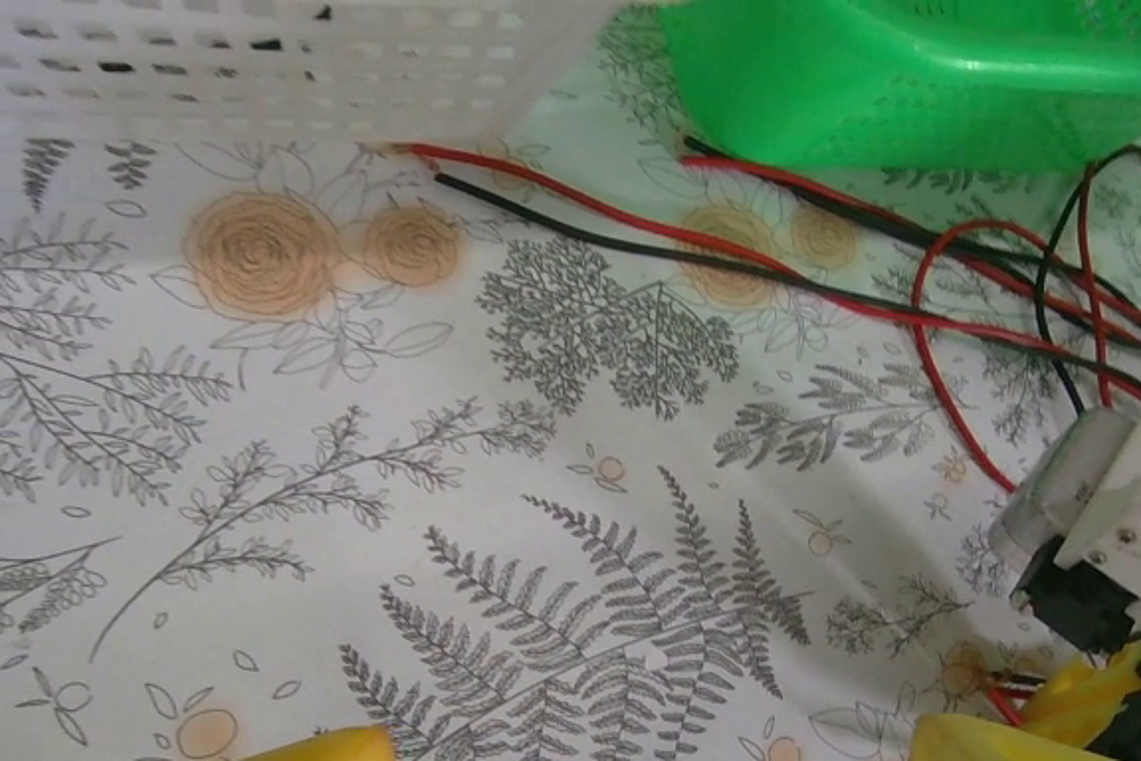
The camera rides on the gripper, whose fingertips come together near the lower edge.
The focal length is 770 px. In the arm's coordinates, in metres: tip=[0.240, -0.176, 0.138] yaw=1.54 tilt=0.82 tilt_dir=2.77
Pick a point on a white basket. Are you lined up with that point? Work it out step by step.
White basket: pixel (397, 70)
Spot straight below the gripper: (497, 739)
Offset right in the image: about -0.040 m
Offset up in the image: about 0.151 m
Image right, in the arm's axes = (cos(yaw), sin(yaw)) = (cos(1.54), sin(1.54)) = (0.031, 1.000)
Image up, in the arm's axes = (-sin(yaw), cos(yaw)) = (-1.000, 0.031)
Move = offset right * image right + offset up * image up = -0.040 * (0.031, 1.000) + 0.151 * (-1.000, 0.031) = (-0.152, -0.035) m
Goal = tip + move = (0.240, -0.176) + (-0.152, -0.035) = (0.088, -0.211) m
Length of the move = sqrt((-0.152)^2 + (-0.035)^2) = 0.156 m
Lined up (within 0.02 m)? 0.156 >= 0.02, so no
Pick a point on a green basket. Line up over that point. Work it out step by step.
Green basket: pixel (854, 84)
Spot straight below the gripper: (497, 739)
Offset right in the image: about 0.082 m
Offset up in the image: about 0.175 m
Image right, in the arm's axes = (cos(yaw), sin(yaw)) = (cos(1.54), sin(1.54)) = (0.031, 1.000)
Image up, in the arm's axes = (-sin(yaw), cos(yaw)) = (-1.000, 0.031)
Move = offset right * image right + offset up * image up = 0.082 * (0.031, 1.000) + 0.175 * (-1.000, 0.031) = (-0.172, 0.087) m
Goal = tip + move = (0.240, -0.176) + (-0.172, 0.087) = (0.068, -0.089) m
Length of the move = sqrt((-0.172)^2 + 0.087^2) = 0.193 m
Lined up before moving (within 0.02 m)? 0.193 >= 0.02, so no
